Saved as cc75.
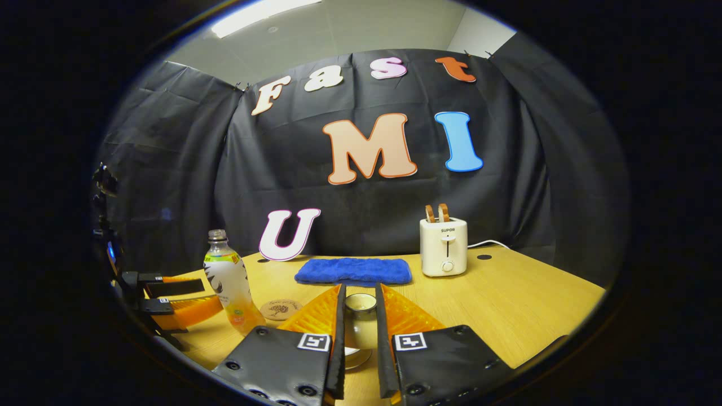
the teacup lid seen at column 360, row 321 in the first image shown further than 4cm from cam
yes

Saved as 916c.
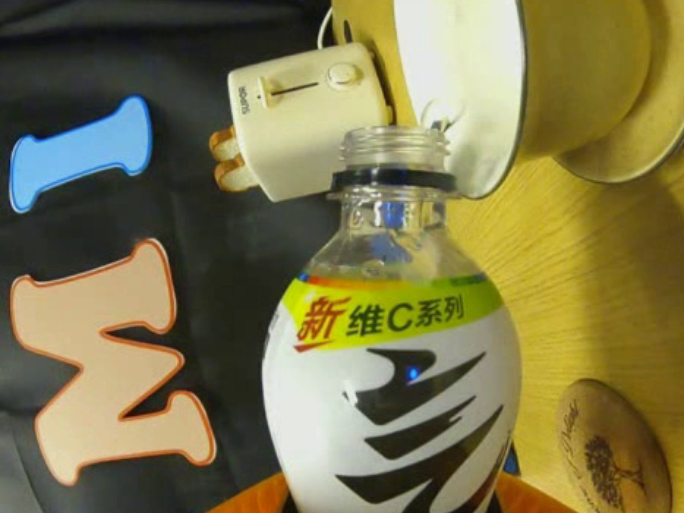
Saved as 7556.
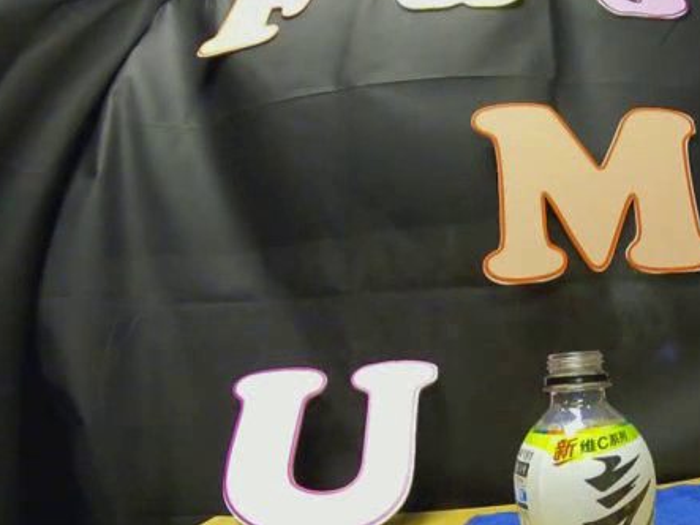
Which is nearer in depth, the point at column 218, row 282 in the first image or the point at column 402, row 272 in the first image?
the point at column 218, row 282 in the first image

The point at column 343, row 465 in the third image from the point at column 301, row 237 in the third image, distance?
about 34.1cm

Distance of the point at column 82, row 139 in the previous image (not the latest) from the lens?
about 66.3cm

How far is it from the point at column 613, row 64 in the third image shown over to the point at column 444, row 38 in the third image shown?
about 27.7cm

